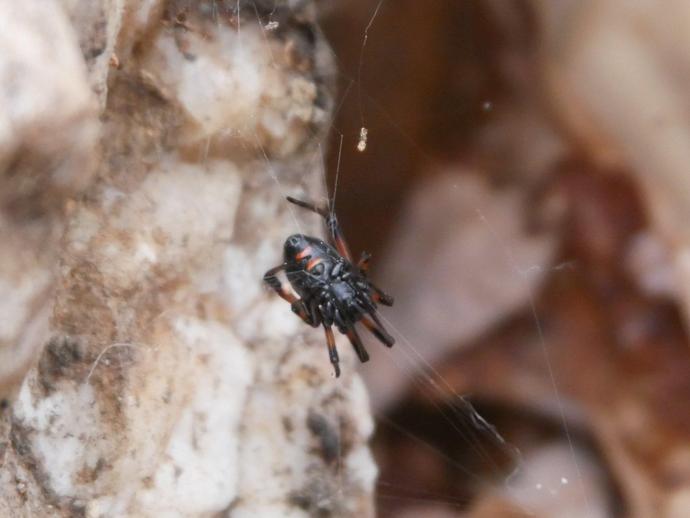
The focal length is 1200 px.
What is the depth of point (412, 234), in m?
0.07
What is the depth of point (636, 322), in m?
0.07
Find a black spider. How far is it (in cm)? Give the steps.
Position in the image: (330, 286)
Opposite edges: (288, 196), (368, 358)
Span in pixels = √((368 - 288)² + (358 - 196)²) = 181 px
Real span ≈ 1.0 cm
Depth = focal length × real span / span in pixels = 1200 × 1.0 / 181 = 6.6 cm
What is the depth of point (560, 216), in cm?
7.3
